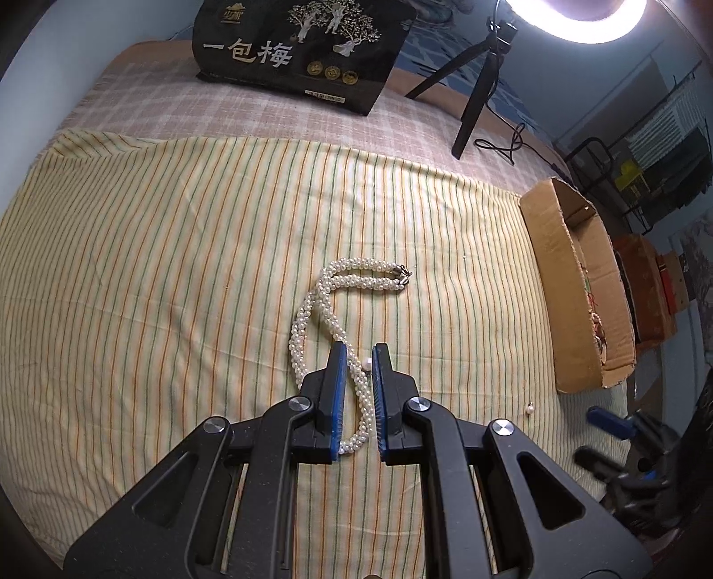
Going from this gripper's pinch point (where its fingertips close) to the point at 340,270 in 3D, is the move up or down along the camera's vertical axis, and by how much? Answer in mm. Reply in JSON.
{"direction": "up", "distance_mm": 43}

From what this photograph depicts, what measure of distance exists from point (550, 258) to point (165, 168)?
40.1 cm

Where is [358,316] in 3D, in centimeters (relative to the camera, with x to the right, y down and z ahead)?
(0.1, 2.4, 19.2)

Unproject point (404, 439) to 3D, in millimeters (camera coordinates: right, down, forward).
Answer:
(14, 47, 72)

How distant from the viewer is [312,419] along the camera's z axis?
0.075 meters

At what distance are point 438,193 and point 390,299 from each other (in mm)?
134

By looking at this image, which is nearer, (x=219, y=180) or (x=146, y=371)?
(x=146, y=371)

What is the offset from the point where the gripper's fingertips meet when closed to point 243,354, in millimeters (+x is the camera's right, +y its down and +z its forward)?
(-71, 11, 27)

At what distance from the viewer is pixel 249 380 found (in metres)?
0.152

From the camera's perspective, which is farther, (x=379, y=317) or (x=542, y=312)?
(x=542, y=312)

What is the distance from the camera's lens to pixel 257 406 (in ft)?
0.486

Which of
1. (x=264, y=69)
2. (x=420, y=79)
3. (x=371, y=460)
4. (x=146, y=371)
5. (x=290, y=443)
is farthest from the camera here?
(x=420, y=79)

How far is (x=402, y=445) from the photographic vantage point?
0.227 feet

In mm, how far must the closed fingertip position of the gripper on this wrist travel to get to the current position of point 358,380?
53

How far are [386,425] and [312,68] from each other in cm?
31.7

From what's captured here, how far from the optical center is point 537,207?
11.06 inches

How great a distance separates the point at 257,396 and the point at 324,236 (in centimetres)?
12.4

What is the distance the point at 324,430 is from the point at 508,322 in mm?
227

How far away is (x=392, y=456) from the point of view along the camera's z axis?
0.226ft

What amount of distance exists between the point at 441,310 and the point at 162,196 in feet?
0.797

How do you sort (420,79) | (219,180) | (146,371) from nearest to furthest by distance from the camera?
(146,371)
(219,180)
(420,79)

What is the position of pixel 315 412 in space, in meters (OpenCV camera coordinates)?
(-0.013, 0.040, 0.076)

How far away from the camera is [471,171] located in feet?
1.022

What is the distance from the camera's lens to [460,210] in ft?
0.873

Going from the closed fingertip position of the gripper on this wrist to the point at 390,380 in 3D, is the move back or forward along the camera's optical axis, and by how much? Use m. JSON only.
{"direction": "back", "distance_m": 0.034}

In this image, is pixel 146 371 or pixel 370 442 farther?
pixel 370 442

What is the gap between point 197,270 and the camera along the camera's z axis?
0.163 metres
